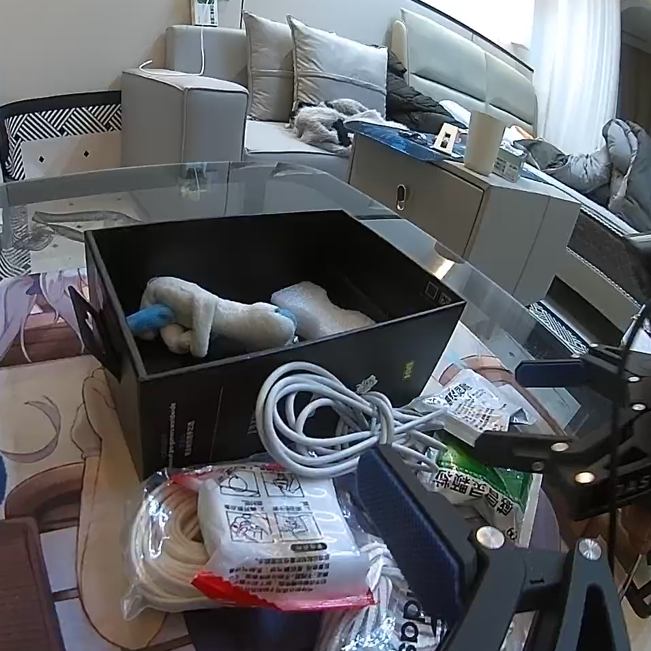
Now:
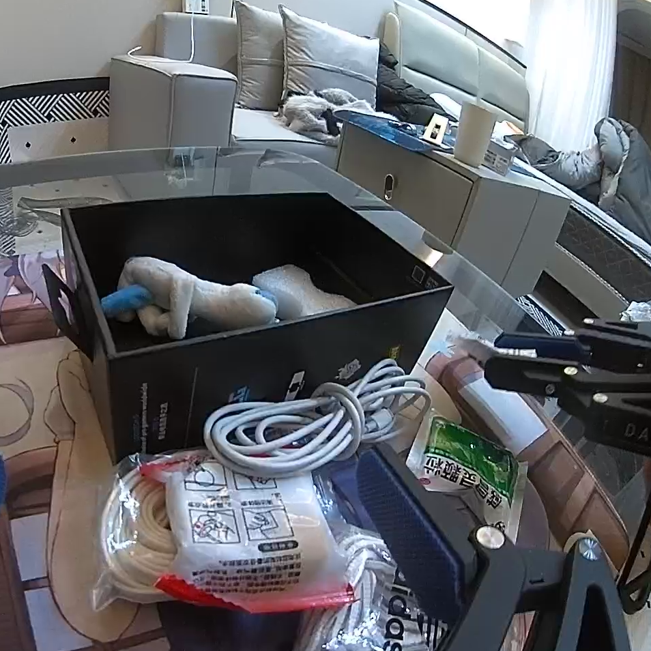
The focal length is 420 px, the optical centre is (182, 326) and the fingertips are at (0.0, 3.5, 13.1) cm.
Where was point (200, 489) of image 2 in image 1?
[234, 494]
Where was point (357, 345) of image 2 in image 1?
[374, 362]
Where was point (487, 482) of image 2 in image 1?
[497, 490]
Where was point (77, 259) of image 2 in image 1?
[103, 280]
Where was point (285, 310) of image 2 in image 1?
[304, 327]
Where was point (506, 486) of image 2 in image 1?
[518, 494]
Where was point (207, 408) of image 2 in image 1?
[231, 425]
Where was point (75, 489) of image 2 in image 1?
[103, 504]
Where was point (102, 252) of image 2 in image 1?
[125, 272]
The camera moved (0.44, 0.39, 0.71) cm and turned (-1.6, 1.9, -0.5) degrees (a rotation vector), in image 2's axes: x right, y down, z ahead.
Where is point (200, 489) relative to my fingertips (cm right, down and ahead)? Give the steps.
In image 1: (234, 494)
Lens distortion: too large to triangulate
Depth ≈ 12.4 cm
Right of the camera ≈ 0.6 cm
Down from the camera ≈ 5.1 cm
Offset = (right, down, depth) − fingertips = (0.6, 5.1, 12.4) − (0.0, 3.5, 13.1) = (0.6, 1.6, -0.7) cm
If I closed now, would that point be between the fingertips? maybe
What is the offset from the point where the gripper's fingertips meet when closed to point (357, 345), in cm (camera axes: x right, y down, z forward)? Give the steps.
In image 1: (374, 362)
Lens distortion: too large to triangulate
Depth ≈ 17.6 cm
Right of the camera ≈ 7.9 cm
Down from the camera ≈ 0.9 cm
Offset = (right, down, depth) − fingertips = (7.9, 0.9, 17.6) − (0.0, 3.5, 13.1) = (7.9, -2.6, 4.5) cm
If I closed now, would that point be between the fingertips? no
